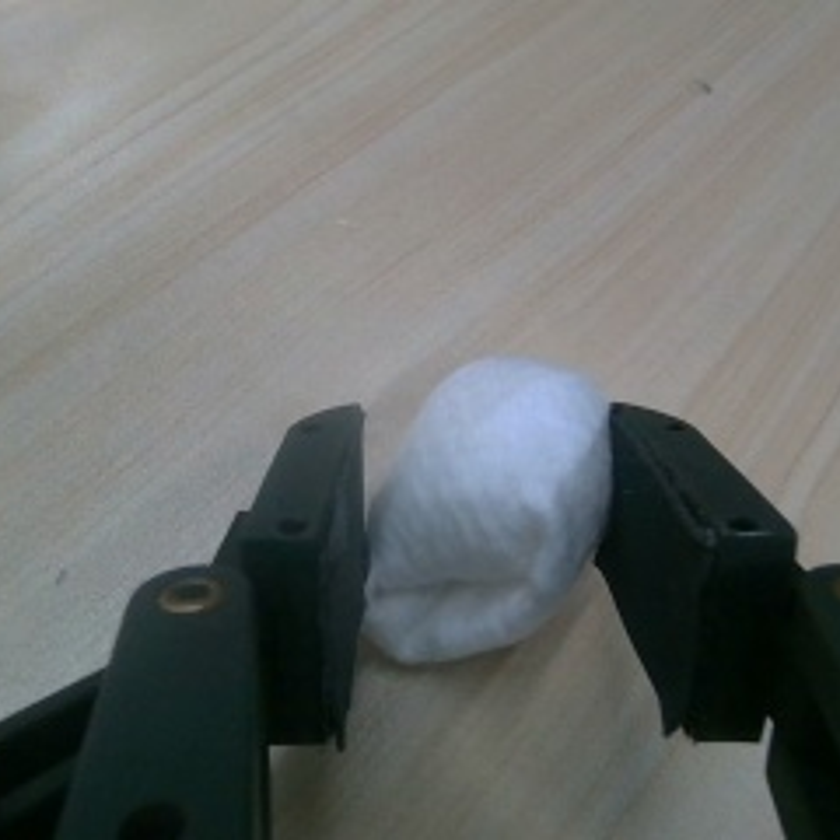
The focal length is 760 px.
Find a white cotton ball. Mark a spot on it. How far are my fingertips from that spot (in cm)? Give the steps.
Where the fingertips would meet: pixel (478, 470), depth ≈ 11.4 cm
White cotton ball: pixel (491, 498), depth ≈ 8.8 cm
Ahead = object depth − fingertip depth = 8.8 − 11.4 = -2.6 cm
Right of the fingertips ≈ -0.1 cm
Down from the fingertips ≈ 0.2 cm
Straight-line distance = √(ahead² + right² + down²) = √((-2.6)² + (-0.1)² + 0.2²) = 2.6 cm
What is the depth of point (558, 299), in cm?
14.7
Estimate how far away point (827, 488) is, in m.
0.137
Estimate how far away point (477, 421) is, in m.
0.093
